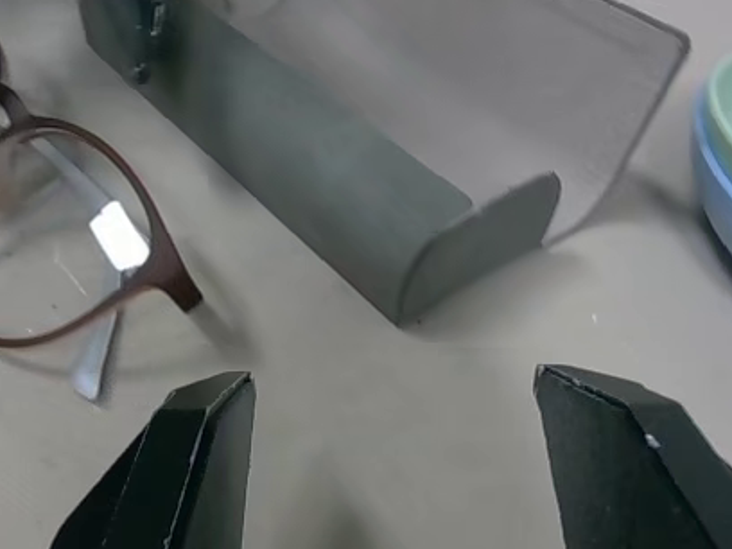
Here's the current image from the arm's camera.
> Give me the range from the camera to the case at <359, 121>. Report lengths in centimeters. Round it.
17 cm
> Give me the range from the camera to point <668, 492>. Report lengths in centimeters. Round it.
7 cm
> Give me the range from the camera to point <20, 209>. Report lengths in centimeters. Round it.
16 cm
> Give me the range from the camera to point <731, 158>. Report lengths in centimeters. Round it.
19 cm
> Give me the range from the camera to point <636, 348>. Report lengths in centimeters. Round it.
17 cm
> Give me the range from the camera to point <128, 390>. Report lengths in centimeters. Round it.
13 cm
